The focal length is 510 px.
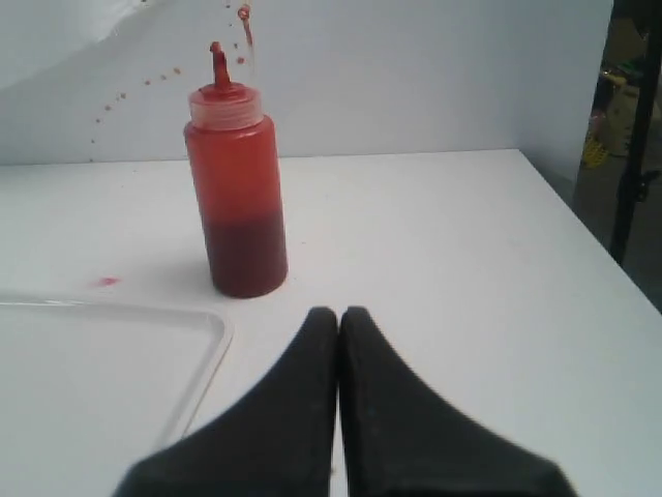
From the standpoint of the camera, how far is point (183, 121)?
27.99 inches

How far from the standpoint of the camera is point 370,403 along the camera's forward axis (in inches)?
2.96

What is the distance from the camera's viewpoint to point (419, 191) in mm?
632

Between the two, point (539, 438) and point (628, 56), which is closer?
point (539, 438)

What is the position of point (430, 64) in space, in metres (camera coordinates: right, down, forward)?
(0.131, -0.212, 0.667)

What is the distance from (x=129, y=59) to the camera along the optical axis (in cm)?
66.1

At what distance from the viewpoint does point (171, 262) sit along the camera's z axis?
20.06 inches

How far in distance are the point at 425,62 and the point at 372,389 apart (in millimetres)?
644

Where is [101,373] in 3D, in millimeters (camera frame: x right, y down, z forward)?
(-168, 107, 379)

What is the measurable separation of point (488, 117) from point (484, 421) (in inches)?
18.88

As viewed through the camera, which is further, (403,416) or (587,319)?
(587,319)

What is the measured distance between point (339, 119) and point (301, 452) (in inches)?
26.50

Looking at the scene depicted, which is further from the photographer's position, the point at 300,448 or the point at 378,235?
the point at 378,235

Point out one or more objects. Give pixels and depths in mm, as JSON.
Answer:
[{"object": "bottle", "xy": [236, 185], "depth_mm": 400}]

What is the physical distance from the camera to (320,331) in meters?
0.102

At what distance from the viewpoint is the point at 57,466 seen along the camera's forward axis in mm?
312

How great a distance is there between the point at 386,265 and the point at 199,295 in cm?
17.7

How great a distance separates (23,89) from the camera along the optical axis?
2.240 ft
